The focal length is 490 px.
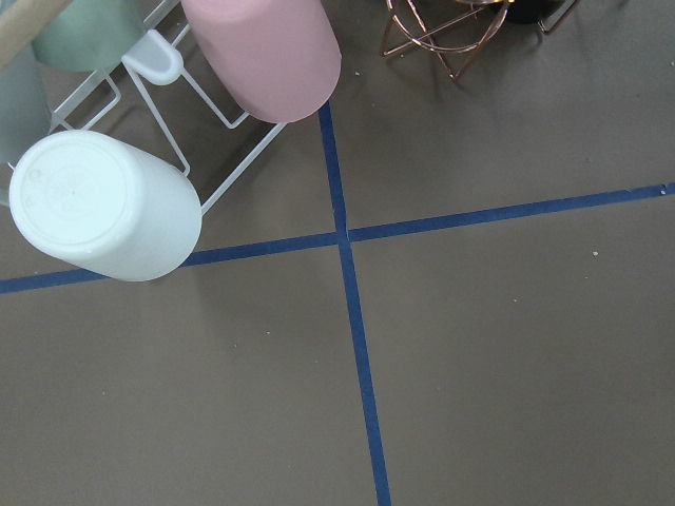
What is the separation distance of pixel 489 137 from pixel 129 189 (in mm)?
285

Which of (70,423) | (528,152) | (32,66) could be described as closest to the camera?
(32,66)

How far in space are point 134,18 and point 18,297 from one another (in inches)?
8.65

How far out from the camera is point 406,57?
0.395m

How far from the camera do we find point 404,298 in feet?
1.246

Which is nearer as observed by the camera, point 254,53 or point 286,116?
point 254,53

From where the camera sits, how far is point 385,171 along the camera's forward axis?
38.7cm

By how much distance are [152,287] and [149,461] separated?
128 mm

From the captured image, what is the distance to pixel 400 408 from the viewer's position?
373 mm

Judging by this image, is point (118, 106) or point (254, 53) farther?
point (118, 106)

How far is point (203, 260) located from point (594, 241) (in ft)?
1.012

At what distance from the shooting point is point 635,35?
408 mm

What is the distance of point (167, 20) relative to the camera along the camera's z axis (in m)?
0.384

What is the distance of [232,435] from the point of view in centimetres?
36.4

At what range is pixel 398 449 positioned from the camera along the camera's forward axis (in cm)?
37.1

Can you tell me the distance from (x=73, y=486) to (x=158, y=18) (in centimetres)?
35.8

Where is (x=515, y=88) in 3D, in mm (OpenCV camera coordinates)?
(144, -137, 398)

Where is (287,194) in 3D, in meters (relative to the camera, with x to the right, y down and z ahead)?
(-0.039, -0.048, 0.380)

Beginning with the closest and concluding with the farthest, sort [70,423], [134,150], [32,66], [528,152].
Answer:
[134,150] → [32,66] → [70,423] → [528,152]

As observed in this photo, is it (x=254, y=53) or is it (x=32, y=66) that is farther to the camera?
(x=32, y=66)

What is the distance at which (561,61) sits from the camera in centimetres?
40.2

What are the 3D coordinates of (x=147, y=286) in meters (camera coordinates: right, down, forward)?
(-0.143, 0.023, 0.369)

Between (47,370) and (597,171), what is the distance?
0.452m
